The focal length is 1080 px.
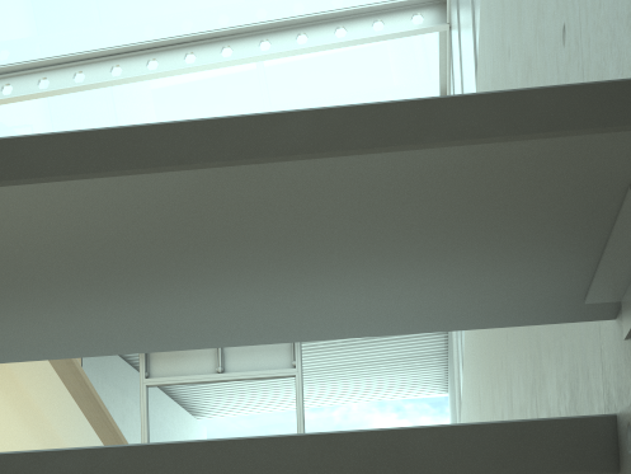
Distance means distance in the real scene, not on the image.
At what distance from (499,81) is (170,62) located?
21.0 ft

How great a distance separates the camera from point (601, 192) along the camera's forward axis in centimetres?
94

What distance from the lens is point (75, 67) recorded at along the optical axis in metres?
9.38

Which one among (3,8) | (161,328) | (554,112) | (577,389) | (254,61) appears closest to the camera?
(554,112)

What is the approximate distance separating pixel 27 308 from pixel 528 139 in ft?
1.88

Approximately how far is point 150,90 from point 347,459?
29.3 ft

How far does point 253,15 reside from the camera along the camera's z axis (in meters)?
9.10

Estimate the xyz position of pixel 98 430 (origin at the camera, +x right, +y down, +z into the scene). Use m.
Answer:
(-0.79, 0.68, 3.89)

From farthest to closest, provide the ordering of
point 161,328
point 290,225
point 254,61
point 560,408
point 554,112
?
point 254,61
point 560,408
point 161,328
point 290,225
point 554,112

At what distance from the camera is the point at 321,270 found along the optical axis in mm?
1084

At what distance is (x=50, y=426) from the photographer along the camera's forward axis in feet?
12.1

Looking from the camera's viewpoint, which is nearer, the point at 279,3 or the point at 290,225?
the point at 290,225

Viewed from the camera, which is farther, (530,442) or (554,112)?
(530,442)

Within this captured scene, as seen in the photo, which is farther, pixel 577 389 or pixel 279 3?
pixel 279 3

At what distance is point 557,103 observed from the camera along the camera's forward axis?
33.4 inches

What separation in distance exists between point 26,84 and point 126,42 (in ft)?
2.95

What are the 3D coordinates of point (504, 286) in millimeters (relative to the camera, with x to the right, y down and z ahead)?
(197, 51, 1151)

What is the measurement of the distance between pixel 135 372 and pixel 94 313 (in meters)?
12.9

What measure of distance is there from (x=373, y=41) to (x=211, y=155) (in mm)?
8443

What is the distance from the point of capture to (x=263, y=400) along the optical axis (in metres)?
13.5

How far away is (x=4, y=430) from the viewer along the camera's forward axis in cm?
330

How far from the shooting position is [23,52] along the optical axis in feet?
30.2

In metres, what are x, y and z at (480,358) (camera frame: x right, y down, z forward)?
(0.78, 0.56, 5.13)
